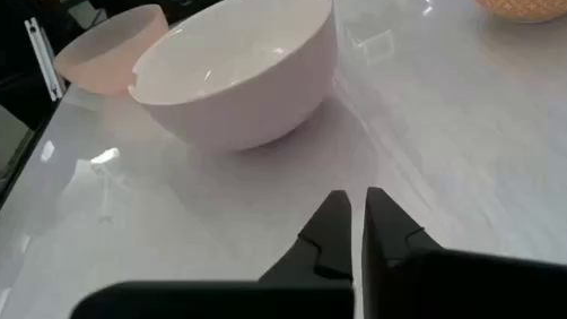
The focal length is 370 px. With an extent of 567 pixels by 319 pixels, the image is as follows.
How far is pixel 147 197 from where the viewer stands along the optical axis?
0.36 meters

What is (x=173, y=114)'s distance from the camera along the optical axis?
0.884 feet

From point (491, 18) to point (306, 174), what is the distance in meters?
0.25

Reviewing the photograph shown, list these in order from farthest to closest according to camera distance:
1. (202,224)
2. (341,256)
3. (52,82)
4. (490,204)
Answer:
(52,82) → (202,224) → (490,204) → (341,256)

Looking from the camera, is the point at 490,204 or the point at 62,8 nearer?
the point at 490,204

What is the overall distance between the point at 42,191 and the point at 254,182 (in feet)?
0.96

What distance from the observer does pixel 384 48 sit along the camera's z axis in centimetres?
38.9

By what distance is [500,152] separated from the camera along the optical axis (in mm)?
242

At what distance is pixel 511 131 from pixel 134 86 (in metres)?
0.30

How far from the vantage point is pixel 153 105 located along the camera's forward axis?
0.27 metres

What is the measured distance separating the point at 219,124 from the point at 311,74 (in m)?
0.08

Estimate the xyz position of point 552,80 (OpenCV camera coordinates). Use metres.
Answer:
(0.208, -0.060, 0.268)

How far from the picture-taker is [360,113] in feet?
1.07

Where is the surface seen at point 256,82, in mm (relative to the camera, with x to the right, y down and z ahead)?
(-18, -54, 253)

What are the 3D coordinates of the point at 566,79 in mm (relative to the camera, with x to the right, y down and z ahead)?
(215, -60, 264)

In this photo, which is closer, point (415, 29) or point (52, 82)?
point (415, 29)

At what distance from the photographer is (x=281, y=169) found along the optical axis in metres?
0.31

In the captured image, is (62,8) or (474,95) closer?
(474,95)

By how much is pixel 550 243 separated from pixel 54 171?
0.52 meters

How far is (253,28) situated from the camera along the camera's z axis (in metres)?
0.38

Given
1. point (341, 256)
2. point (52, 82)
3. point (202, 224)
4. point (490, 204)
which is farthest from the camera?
point (52, 82)

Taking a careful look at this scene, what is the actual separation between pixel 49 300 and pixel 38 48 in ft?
1.69

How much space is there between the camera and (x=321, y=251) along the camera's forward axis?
73 millimetres
